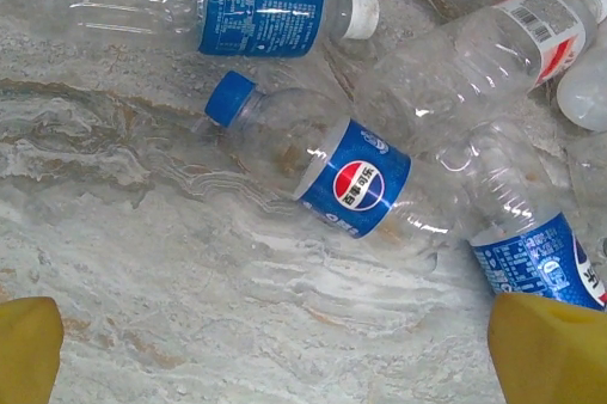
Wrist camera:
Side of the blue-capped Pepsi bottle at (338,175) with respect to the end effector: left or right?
right
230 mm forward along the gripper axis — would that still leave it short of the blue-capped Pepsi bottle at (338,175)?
no
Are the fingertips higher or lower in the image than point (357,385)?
higher
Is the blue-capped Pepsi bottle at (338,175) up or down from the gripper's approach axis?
down
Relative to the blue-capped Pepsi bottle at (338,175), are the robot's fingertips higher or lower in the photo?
lower
